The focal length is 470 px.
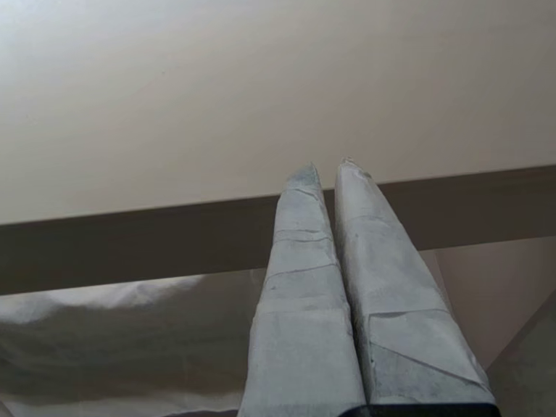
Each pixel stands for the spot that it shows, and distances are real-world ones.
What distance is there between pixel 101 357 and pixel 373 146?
1.826 feet

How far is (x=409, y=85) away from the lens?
266mm

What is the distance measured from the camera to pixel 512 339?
51.3 centimetres

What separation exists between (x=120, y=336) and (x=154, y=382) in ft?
0.268

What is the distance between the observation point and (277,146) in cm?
24.5

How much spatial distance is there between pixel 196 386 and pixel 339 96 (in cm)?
52.6

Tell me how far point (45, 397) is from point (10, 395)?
0.052 meters

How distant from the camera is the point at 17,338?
62.3cm

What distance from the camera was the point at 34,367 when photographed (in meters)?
0.649

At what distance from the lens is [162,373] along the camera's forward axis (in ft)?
2.175

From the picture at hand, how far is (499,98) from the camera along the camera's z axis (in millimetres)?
254

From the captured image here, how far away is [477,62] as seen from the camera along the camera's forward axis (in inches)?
10.79

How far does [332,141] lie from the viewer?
0.244 m

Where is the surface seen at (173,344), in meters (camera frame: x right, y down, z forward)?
(-0.144, 0.188, 0.657)

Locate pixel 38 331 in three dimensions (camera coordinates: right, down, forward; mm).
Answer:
(-307, 158, 612)

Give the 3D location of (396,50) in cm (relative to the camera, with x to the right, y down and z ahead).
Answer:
(7.4, -9.8, 28.6)
